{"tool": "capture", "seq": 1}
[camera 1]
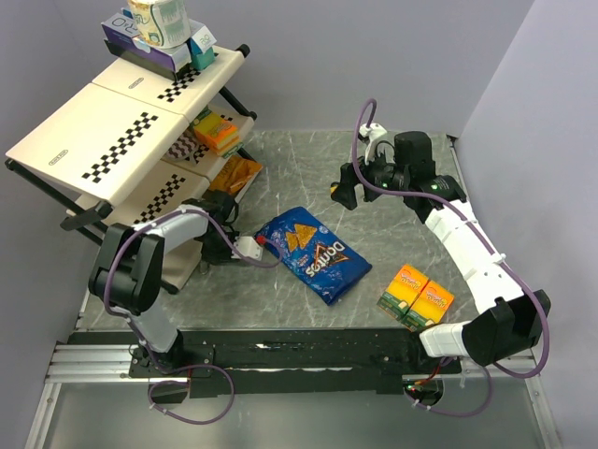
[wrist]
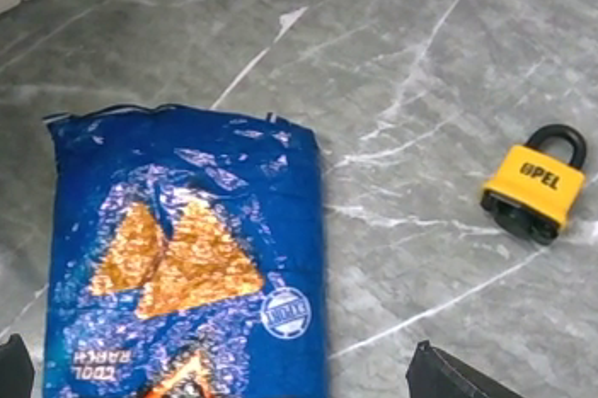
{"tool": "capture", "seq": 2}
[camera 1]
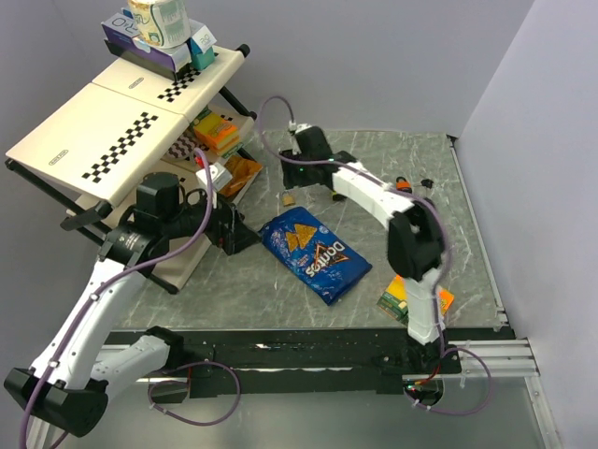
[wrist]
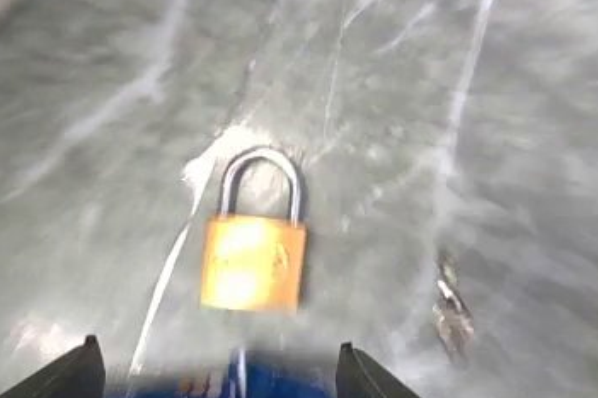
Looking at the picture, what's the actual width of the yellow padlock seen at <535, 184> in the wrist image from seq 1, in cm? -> 4.5 cm
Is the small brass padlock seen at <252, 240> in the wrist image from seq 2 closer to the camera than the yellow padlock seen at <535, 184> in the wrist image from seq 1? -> yep
